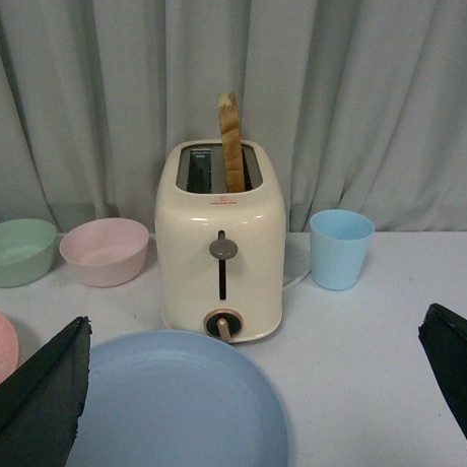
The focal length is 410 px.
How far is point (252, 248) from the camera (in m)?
0.37
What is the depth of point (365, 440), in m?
0.34
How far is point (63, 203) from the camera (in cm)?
60.0
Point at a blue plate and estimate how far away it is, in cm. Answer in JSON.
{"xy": [176, 398], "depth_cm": 37.4}
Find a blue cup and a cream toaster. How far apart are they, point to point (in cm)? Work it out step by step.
Blue cup: at (342, 253), depth ≈ 47.3 cm
Cream toaster: at (220, 239), depth ≈ 35.0 cm
Gap in the image plane ≈ 14.8 cm
Depth gap = 47.3 − 35.0 = 12.3 cm
Straight-line distance = √(gap in the image plane² + depth gap²) = √(14.8² + 12.3²) = 19.2 cm
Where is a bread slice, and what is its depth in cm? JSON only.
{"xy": [229, 119], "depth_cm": 40.1}
